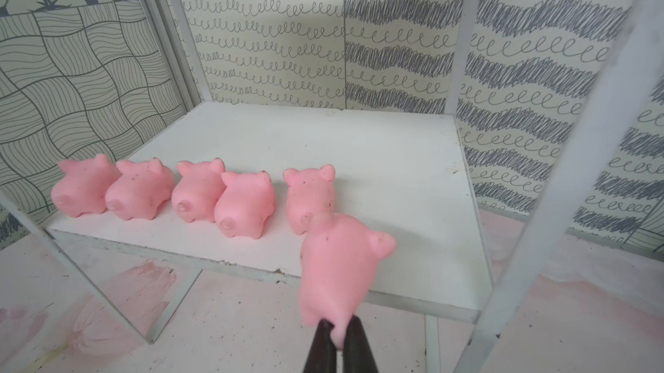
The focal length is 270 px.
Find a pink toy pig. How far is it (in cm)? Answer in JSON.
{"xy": [343, 251], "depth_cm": 10.0}
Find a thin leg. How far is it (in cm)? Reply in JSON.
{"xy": [174, 303], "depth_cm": 31.5}
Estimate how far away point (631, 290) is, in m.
0.30
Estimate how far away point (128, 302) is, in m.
0.32
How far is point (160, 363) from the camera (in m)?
0.27
